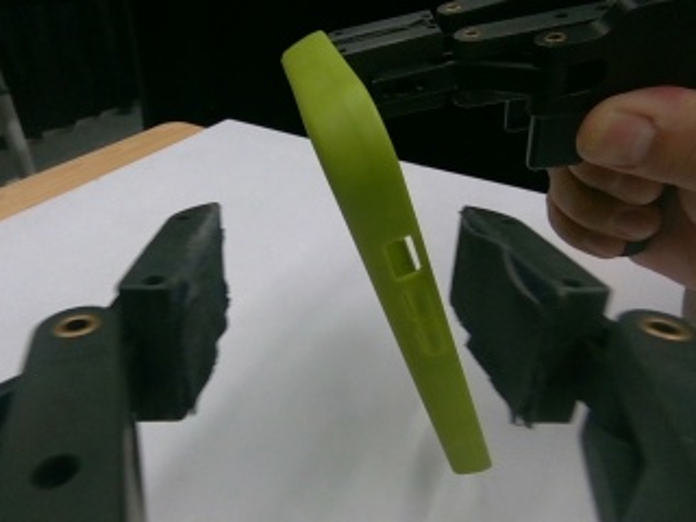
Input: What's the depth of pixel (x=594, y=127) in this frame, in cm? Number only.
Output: 13.1
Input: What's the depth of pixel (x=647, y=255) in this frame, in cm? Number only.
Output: 19.6
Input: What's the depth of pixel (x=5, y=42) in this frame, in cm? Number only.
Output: 177.2
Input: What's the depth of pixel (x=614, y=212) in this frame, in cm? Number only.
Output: 17.9
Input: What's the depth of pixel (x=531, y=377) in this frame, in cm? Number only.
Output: 8.4
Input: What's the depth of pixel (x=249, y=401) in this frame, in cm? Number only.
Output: 24.1
